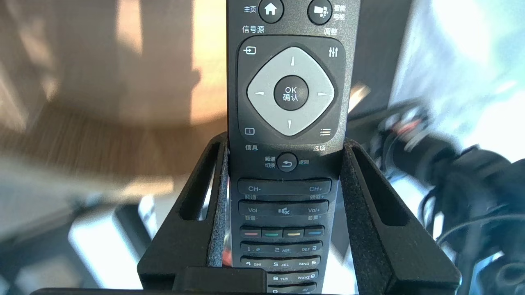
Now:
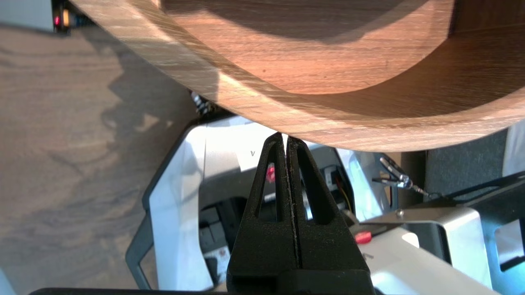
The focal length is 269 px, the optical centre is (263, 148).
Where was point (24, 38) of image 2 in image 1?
out of view
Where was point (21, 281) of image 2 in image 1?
out of view
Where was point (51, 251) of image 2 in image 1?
out of view
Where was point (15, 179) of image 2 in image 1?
out of view
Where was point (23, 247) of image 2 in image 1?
out of view
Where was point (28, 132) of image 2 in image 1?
out of view
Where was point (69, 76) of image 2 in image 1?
out of view
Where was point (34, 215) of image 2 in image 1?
out of view
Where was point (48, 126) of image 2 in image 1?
out of view
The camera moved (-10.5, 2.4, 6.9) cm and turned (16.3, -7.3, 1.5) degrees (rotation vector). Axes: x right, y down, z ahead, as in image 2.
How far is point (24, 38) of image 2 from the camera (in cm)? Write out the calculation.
In image 1: out of view, so can't triangulate
Depth ≈ 55.7 cm
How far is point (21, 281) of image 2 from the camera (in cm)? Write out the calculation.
In image 1: out of view, so can't triangulate
Depth ≈ 66.9 cm
